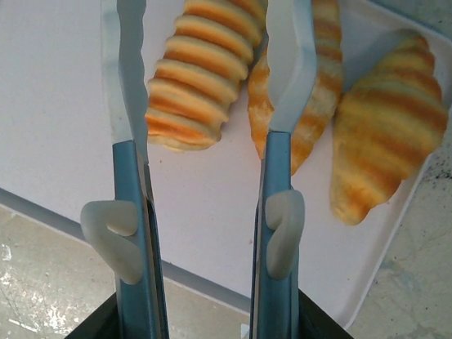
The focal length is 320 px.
[request] gripper needs to avoid the tray located at (x=25, y=139) — move left or right?
[reply] Right
[request] left or right: which way must the croissant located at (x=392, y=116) shift to be centred horizontally in the frame?
[reply] Left
[request] Does moving the gripper forward 9.7 centimetres result in the fingertips stopping short of the tray located at (x=25, y=139)? Return a boolean.
[reply] True
